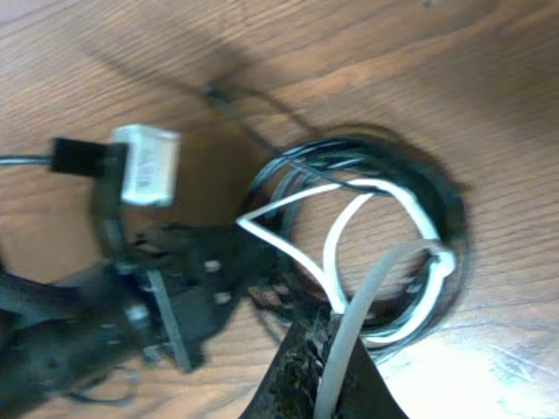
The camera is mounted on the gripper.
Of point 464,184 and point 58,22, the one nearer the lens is point 464,184.
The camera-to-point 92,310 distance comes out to 23.2 cm.
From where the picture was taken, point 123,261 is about 24.9 cm away.
